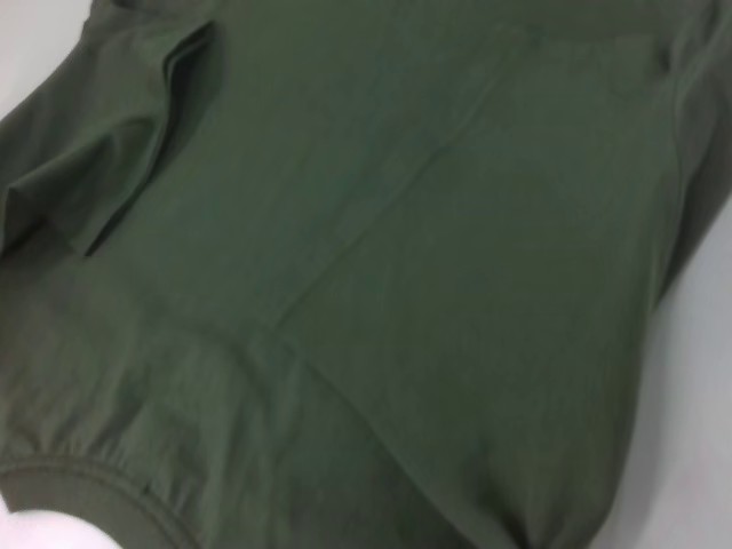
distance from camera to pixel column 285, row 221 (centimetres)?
That's 35.1 centimetres.

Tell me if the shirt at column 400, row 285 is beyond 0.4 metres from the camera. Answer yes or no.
No.

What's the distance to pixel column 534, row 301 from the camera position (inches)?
The camera is 10.7 inches from pixel column 534, row 301.

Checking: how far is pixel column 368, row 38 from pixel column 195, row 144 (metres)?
roughly 0.119 metres

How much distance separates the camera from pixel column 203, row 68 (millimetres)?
I'd estimate 440 millimetres.

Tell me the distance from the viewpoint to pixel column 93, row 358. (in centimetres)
Somewhere near 37.2 centimetres.

